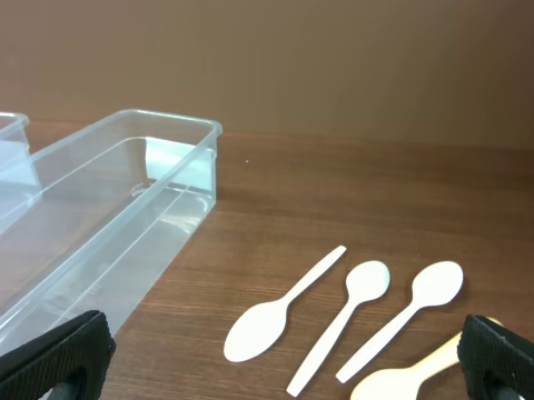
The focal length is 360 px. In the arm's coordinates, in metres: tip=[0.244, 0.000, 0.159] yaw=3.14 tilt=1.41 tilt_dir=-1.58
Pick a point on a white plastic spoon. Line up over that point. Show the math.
White plastic spoon: pixel (437, 282)
Spot straight below the gripper: below the picture
Offset right in the picture ≈ 0.153 m
Offset up in the picture ≈ 0.178 m
Picture right, in the arm's axes = (cos(yaw), sin(yaw)) = (cos(3.14), sin(3.14)) = (-1.000, 0.002)
Picture up, in the arm's axes = (-sin(yaw), cos(yaw)) = (-0.002, -1.000)
Move = offset right * picture right + offset up * picture up = 0.153 * (-1.000, 0.002) + 0.178 * (-0.002, -1.000) = (-0.153, -0.178) m
Goal = tip + move = (0.244, 0.000) + (-0.153, -0.178) = (0.091, -0.178) m
Length of the move = sqrt((-0.153)^2 + (-0.178)^2) = 0.235 m
Lined up to begin with (within 0.02 m)? 0.235 >= 0.02, so no
